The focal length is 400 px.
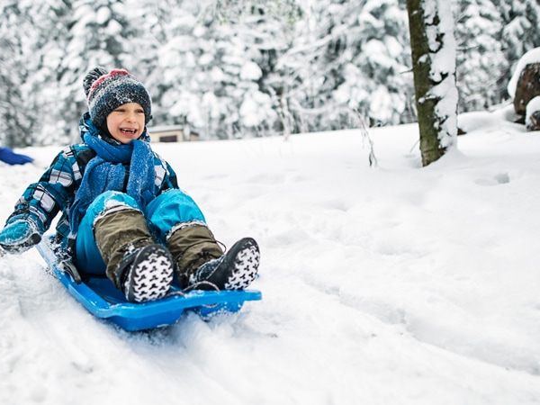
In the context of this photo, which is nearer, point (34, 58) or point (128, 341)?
point (128, 341)

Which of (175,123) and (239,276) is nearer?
(239,276)

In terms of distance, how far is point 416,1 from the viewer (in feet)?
10.6

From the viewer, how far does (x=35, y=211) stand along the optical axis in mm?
1550

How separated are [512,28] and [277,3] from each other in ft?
48.7

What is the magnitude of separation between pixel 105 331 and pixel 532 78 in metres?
5.75

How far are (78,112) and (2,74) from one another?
14.3ft

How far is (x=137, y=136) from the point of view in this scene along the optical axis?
73.6 inches

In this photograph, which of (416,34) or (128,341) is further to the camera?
(416,34)

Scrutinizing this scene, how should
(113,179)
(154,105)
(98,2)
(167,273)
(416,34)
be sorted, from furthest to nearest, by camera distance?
(154,105), (98,2), (416,34), (113,179), (167,273)

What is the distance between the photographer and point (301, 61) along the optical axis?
12.4 m

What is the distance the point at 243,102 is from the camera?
13454 millimetres

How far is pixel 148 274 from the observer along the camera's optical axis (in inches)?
45.0

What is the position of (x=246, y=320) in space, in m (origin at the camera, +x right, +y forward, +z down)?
(-0.09, 1.44, 0.43)

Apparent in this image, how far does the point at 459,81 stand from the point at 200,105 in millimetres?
8978

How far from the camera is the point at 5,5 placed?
13.6 metres

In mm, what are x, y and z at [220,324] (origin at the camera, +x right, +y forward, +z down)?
(-172, 1363, 420)

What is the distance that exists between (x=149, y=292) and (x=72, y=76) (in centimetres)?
1362

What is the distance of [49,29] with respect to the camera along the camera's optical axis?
12.8 meters

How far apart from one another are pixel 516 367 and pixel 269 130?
1292 cm

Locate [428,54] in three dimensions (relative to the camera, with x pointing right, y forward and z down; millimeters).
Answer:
(1224, 3286, -1155)

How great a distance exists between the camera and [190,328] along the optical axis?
52.3 inches

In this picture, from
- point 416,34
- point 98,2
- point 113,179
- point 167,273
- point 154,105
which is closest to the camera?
point 167,273
